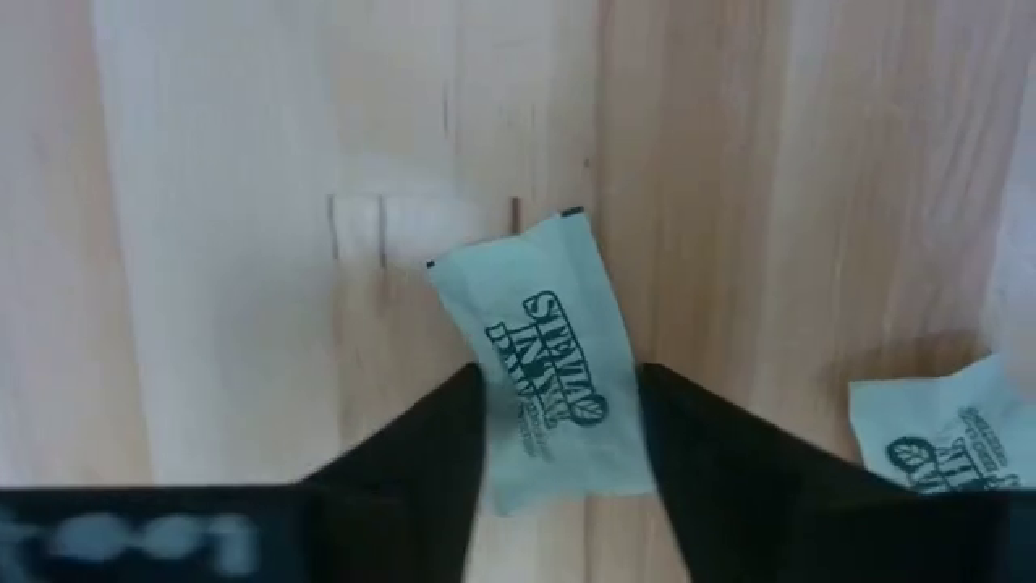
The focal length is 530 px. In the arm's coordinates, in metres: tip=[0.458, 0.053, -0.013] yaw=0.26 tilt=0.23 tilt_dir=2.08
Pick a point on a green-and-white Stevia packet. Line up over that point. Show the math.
Green-and-white Stevia packet: at (543, 365)
Spot straight below the gripper: (570, 387)
Error right in the image ≈ -0.005 m
Error up in the image ≈ 0.009 m
Image right, in the arm's axes = (cos(yaw), sin(yaw)) = (cos(0.26), sin(0.26)) = (0.966, 0.257)
Image up, in the arm's axes = (-sin(yaw), cos(yaw)) = (-0.257, 0.966)
Move = error right × image right + error up × image up = -0.005 × (0.966, 0.257) + 0.009 × (-0.257, 0.966) = (-0.007, 0.007) m
Target = tip + move = (0.458, 0.053) + (-0.007, 0.007) = (0.451, 0.060) m
Length of the move = √((-0.007)² + 0.007²) = 0.010 m
Lined up before moving (within 0.02 m)? 0.010 < 0.02, so yes
